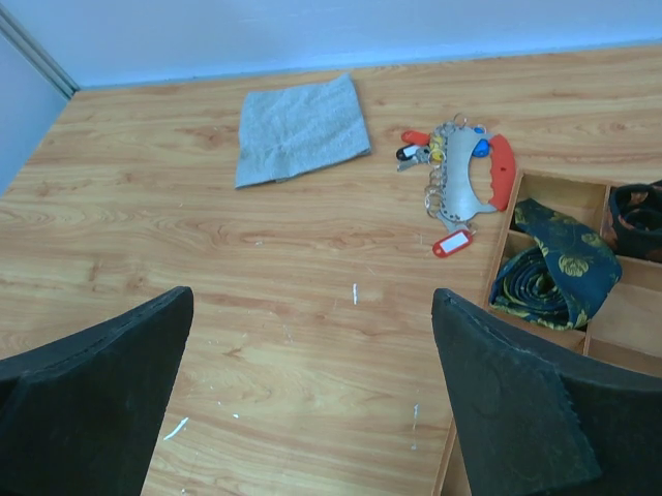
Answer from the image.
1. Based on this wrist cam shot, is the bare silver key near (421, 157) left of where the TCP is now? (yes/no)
No.
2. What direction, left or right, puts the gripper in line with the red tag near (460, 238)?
right
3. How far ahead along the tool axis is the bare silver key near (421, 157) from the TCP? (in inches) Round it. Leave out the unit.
14
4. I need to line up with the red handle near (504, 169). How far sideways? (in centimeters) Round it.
right: 23
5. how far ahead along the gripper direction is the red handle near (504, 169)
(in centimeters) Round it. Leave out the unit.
31
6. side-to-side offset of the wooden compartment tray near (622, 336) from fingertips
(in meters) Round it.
right: 0.27
